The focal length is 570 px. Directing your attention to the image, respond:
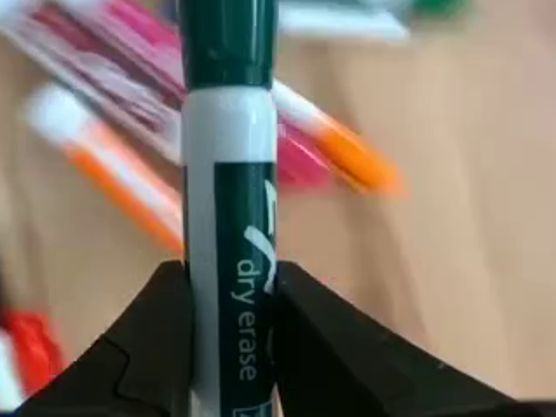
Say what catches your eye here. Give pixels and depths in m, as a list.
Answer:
- green-capped marker [223, 149]: 0.091 m

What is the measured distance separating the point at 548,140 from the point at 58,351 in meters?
0.209

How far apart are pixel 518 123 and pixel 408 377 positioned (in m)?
0.201

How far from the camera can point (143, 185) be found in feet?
0.671

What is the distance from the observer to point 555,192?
250 millimetres

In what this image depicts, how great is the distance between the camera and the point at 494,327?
0.244 meters

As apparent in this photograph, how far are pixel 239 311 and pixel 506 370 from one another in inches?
7.37

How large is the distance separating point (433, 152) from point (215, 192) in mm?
161

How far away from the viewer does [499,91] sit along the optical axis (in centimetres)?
24.2

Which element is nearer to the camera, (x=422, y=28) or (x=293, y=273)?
(x=293, y=273)

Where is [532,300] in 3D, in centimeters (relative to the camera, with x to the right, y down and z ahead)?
(10.0, 3.7, 24.8)

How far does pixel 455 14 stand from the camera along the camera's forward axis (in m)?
0.226

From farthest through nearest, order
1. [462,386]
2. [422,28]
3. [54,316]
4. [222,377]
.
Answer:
[422,28] → [54,316] → [222,377] → [462,386]

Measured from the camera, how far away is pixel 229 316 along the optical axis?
0.092 m

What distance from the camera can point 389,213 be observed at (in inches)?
9.11

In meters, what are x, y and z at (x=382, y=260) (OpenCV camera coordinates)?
(0.039, 0.020, 0.231)

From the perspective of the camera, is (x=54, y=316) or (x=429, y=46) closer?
(x=54, y=316)

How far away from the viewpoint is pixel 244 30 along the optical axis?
0.090 meters
